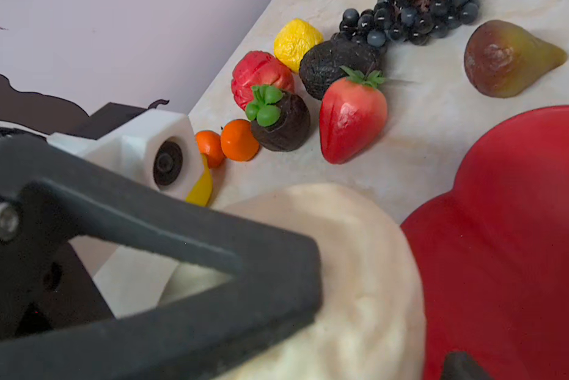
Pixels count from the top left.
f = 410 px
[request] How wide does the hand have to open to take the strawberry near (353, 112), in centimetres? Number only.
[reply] 6
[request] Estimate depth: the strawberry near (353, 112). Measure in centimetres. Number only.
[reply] 35
